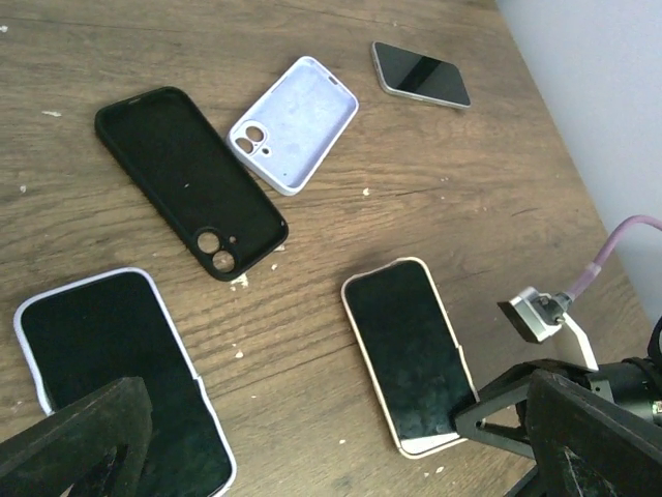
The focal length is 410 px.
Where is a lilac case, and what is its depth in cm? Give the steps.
Pixel: (295, 121)
Opposite edges: (262, 95), (326, 153)
Size in pixels = √((326 - 262)² + (153 - 95)²) = 86 px
Actual size ≈ 7.7 cm
Depth = focal length · actual size / size in pixels = 410 · 7.7 / 86 = 36.7 cm
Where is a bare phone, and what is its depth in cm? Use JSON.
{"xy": [421, 75], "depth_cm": 50.6}
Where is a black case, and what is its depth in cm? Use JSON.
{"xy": [192, 181], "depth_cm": 30.5}
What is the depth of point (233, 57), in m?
0.371
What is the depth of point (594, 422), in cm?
7.0
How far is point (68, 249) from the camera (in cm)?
25.2
